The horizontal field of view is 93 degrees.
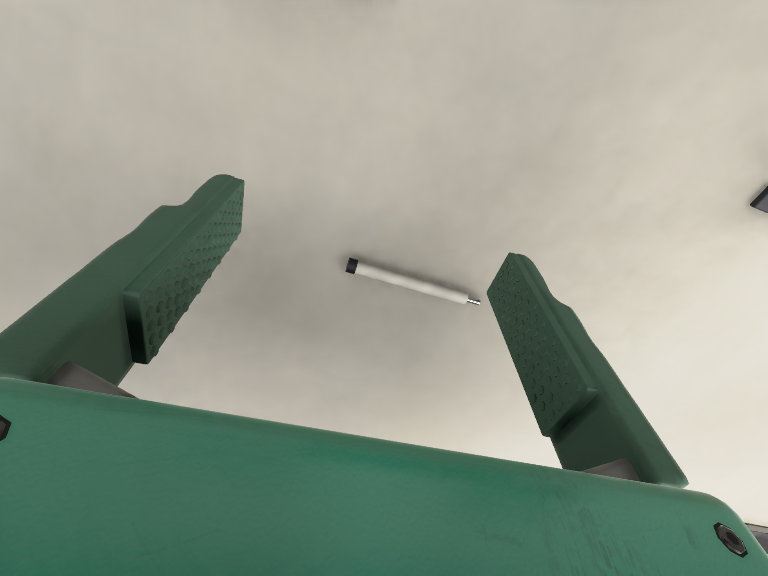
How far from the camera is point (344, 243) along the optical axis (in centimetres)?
32.7

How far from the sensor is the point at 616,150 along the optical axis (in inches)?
11.04

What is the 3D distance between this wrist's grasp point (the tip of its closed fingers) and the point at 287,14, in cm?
18.7

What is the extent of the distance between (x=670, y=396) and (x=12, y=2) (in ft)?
2.322

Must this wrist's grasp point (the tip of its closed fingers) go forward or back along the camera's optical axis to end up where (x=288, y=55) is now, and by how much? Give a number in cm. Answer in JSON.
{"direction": "forward", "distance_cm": 9.9}

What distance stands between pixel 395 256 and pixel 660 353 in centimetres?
32.8

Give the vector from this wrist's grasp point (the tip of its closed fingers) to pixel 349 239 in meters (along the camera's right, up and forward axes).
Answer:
(-0.028, 0.025, 0.179)

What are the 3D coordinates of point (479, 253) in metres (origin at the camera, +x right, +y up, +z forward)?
(0.088, 0.032, 0.333)

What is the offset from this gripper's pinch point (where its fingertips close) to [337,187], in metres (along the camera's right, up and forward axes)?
(-0.036, 0.064, 0.152)

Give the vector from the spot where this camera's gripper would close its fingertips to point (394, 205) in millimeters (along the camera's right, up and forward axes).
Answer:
(11, 51, 161)

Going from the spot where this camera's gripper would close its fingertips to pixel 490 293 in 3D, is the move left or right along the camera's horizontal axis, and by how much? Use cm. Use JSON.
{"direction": "right", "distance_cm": 4.8}

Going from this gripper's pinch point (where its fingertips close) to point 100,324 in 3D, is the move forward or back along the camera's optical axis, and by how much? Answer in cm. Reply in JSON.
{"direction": "back", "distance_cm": 7.7}

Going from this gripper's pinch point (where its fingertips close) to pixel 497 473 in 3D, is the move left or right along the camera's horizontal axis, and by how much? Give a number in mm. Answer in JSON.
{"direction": "right", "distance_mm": 18}

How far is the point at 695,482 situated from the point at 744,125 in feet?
1.903

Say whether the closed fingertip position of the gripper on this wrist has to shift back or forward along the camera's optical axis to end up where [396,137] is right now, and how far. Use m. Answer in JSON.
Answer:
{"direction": "forward", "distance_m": 0.129}

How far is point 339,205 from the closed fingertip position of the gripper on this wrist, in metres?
0.172

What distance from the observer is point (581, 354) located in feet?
0.332

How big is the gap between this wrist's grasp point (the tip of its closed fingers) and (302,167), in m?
0.173

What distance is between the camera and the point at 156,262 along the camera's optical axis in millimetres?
83

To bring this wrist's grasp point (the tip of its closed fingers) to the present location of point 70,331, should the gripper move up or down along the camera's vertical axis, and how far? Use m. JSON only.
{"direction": "down", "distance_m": 0.026}
